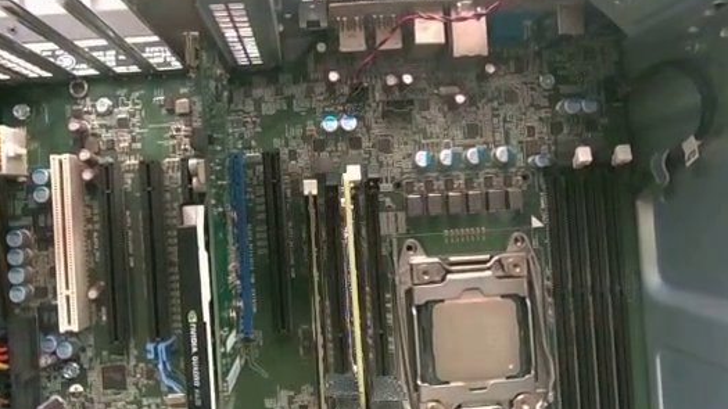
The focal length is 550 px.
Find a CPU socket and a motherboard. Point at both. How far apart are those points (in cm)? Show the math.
CPU socket: pixel (476, 361), depth ≈ 27.3 cm
Motherboard: pixel (411, 222), depth ≈ 28.1 cm
Difference in the image plane ≈ 7.6 cm
Depth difference = 28.1 − 27.3 = 0.8 cm
Total distance = √(difference in the image plane² + depth difference²) = √(7.6² + 0.8²) = 7.6 cm
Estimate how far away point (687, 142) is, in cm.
24.5
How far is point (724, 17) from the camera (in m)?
0.208
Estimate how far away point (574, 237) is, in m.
0.281
